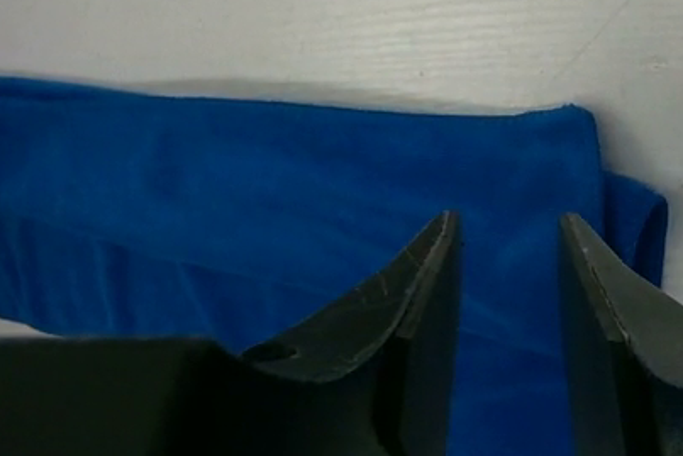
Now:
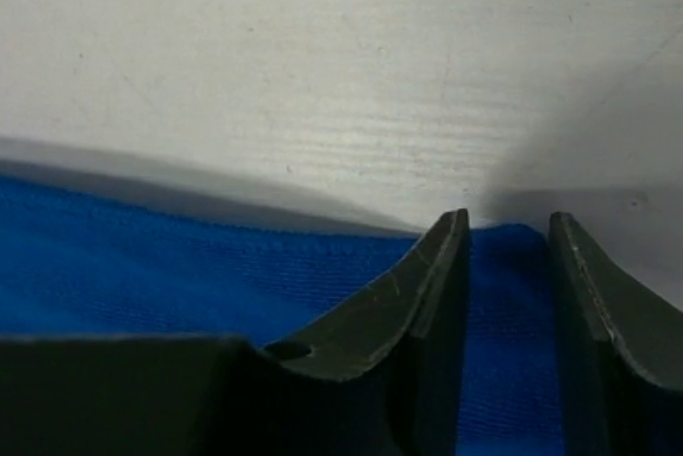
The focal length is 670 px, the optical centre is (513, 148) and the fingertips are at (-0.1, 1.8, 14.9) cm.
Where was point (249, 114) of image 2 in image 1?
[398, 37]
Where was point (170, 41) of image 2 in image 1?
out of view
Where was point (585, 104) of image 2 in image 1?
[619, 0]
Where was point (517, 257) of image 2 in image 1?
[566, 129]
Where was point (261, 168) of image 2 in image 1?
[402, 75]
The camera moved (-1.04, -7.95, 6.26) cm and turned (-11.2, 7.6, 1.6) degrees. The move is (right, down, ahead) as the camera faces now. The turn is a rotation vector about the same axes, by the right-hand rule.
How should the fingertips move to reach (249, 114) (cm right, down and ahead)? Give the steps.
Match in image 1: (398, 37)
Lens distortion: small
Without the rotation = (398, 37) rotated by (11.2, -7.6, -1.6) degrees = (289, -106)
Parallax in y = -106 − 114 = -220 px
Pixels from centre = -106 − 148 = -254 px
Depth = (focal length × move down − pixels from centre × move ahead) / parallax = (670 × (-7.95) − (-254) × 6.26) / (-220) = (-5326.5 − (-1590.04)) / (-220) = -3736.46 / (-220) = 17.0 cm
Right of the camera = (x − centre x) × depth / focal length = (249 − 513) × 17.0 / 670 = -6.7 cm
Down from the camera = (y − centre y) × depth / focal length = (114 − 148) × 17.0 / 670 = -0.9 cm
Offset = (right, down, depth) − fingertips = (-6.7, -0.9, 17.0) − (-0.1, 1.8, 14.9) = (-6.6, -2.7, 2.1) cm
Between the fingers? no
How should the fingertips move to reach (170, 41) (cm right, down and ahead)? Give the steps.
Match in image 1: out of view, so can't triangulate
Estimated depth ≈ 16.9 cm
Right of the camera = (x − centre x) × depth / focal length = (170 − 513) × 16.9 / 670 = -8.7 cm
Down from the camera = (y − centre y) × depth / focal length = (41 − 148) × 16.9 / 670 = -2.7 cm
Offset = (right, down, depth) − fingertips = (-8.7, -2.7, 16.9) − (-0.1, 1.8, 14.9) = (-8.6, -4.5, 2.0) cm
Between the fingers? no
